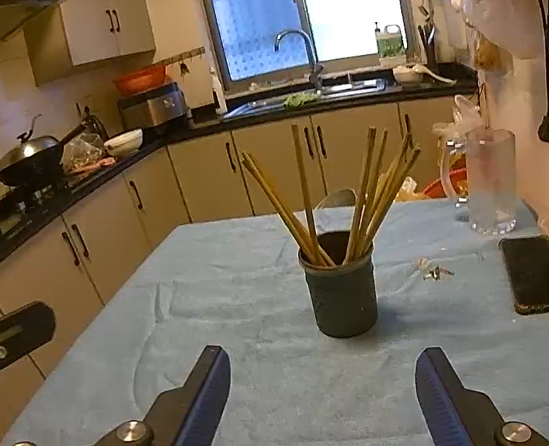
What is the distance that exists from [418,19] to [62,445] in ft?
7.03

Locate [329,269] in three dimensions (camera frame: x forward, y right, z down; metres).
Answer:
(0.399, 0.055, 0.047)

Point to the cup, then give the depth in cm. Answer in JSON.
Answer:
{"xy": [340, 294], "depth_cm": 41.2}

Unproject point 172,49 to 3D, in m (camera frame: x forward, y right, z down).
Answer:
(2.196, -0.631, -1.037)

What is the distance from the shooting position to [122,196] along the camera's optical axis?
1.55 metres

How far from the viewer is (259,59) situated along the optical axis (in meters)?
2.23

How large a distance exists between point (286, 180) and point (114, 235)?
77.7cm

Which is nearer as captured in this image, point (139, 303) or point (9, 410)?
point (139, 303)

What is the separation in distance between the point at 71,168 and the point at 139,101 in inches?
17.21

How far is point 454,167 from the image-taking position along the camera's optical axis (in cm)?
130.6

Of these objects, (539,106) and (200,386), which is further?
(539,106)

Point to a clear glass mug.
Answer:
[490, 180]

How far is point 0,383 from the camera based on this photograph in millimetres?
893

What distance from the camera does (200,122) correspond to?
6.294 ft

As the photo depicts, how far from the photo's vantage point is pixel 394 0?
1.85 meters

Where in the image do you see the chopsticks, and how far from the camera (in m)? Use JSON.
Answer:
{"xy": [366, 196], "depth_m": 0.375}

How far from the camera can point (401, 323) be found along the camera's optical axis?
432 millimetres

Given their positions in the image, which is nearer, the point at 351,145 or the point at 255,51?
the point at 351,145

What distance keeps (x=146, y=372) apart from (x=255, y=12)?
2.19m

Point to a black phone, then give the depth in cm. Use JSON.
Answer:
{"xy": [535, 275], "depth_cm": 42.2}

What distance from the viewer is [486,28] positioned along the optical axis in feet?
2.12
